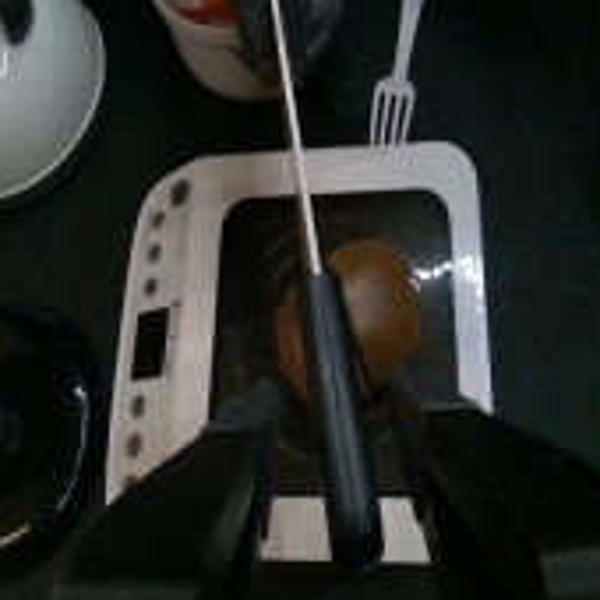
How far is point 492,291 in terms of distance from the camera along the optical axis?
0.959ft

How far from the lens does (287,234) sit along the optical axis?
11.31 inches

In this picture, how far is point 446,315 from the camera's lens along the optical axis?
0.854 ft

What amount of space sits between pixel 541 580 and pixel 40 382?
0.290 meters

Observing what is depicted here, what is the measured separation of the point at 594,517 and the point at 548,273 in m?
0.238

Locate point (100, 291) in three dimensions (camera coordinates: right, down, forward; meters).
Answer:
(-0.118, -0.004, 0.329)

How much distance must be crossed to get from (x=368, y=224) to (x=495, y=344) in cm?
8.0

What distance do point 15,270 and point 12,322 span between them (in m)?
0.034

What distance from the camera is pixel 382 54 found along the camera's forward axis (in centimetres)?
35.0

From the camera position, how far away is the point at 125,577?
0.071 meters

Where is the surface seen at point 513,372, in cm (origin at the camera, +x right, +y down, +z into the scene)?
(10.8, 2.8, 27.7)

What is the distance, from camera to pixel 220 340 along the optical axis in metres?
0.275

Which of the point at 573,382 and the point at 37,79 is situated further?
the point at 37,79

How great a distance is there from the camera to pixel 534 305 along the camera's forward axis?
28.7 centimetres

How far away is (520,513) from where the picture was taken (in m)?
0.077

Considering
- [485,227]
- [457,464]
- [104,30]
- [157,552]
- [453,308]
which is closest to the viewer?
[157,552]

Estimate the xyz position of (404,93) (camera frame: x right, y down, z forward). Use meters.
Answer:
(0.062, -0.092, 0.332)

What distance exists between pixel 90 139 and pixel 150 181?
0.157 feet

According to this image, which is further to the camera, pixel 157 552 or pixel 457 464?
pixel 457 464

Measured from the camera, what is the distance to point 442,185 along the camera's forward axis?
27.9 centimetres

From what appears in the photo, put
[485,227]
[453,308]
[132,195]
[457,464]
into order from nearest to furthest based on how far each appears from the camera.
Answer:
[457,464] < [453,308] < [485,227] < [132,195]

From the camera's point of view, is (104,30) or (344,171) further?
(104,30)

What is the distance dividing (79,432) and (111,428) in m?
0.026
